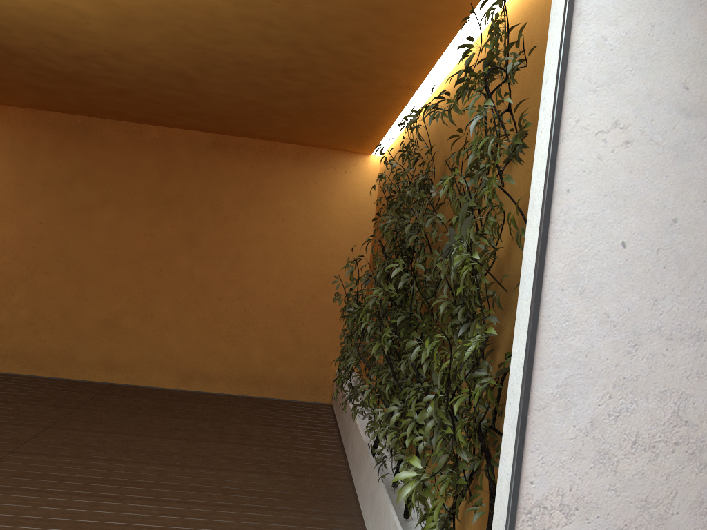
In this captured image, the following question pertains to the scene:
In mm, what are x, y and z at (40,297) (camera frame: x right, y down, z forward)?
(-3553, 372, 6947)

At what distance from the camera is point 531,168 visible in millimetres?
2430

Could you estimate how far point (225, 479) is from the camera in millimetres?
4373

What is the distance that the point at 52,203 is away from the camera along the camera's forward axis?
6959 millimetres

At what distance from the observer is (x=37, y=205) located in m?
6.94

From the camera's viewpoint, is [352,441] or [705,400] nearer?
[705,400]

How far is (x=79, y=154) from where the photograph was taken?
275 inches

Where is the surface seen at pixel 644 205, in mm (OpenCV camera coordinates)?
(775, -159, 1630)

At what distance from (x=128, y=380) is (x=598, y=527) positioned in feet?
20.8

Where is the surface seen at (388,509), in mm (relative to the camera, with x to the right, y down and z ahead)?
(182, 1281, 3204)

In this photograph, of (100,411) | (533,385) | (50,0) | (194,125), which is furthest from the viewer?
(194,125)

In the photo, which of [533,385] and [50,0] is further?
[50,0]

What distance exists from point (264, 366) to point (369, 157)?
109 inches

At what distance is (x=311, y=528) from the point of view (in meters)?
3.71

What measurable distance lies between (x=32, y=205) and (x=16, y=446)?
334cm

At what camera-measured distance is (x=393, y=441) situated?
287 cm

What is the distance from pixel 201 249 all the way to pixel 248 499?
12.1 feet

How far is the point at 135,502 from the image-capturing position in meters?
3.81

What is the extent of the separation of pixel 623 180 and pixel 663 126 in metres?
0.18

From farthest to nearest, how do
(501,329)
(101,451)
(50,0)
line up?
(101,451) → (50,0) → (501,329)

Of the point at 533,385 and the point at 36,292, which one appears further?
the point at 36,292

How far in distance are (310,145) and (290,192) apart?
60cm

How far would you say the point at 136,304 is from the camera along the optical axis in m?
7.05
